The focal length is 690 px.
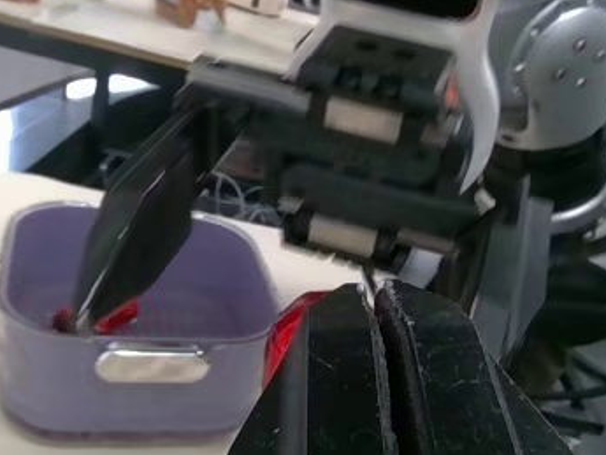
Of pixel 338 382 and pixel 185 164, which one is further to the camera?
pixel 185 164

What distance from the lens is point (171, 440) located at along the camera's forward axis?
1.196ft

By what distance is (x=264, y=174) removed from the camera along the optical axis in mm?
186

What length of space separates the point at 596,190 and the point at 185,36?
42.05 inches

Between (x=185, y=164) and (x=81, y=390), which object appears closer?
(x=185, y=164)

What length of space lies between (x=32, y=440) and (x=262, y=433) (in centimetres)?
32.3

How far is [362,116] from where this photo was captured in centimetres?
16.7

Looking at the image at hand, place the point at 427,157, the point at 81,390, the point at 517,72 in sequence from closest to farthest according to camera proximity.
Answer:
the point at 427,157 → the point at 517,72 → the point at 81,390

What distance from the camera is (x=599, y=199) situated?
290 millimetres

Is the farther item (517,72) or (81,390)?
(81,390)

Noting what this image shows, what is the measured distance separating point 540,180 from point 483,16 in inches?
5.07

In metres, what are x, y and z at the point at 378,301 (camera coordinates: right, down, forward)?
(0.009, 0.009, 0.084)

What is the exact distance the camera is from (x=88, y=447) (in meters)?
0.350

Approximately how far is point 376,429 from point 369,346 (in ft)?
0.039

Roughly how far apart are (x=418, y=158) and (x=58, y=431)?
0.255m

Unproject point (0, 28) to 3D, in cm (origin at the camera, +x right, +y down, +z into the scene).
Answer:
(-46.7, -30.7, 108.0)

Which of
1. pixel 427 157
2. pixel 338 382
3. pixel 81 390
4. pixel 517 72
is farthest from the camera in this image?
pixel 81 390

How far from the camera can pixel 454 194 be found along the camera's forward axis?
0.563 ft

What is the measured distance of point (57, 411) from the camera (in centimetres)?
33.2

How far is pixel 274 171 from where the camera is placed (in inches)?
7.18

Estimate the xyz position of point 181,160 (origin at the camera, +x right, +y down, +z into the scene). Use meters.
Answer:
(-0.029, -0.016, 0.167)

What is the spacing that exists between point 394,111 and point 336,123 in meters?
0.015

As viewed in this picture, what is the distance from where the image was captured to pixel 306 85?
0.551 feet
